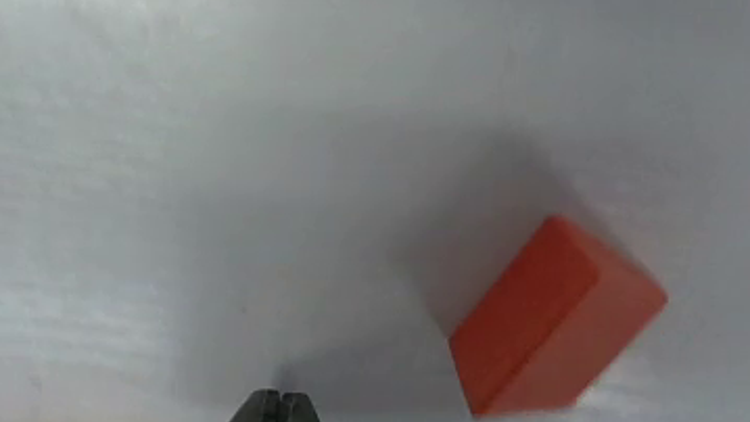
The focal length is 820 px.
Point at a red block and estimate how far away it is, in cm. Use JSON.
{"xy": [573, 301], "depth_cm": 12.0}
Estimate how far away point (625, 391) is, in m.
0.155
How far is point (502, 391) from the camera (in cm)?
12.5
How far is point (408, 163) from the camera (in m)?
0.138
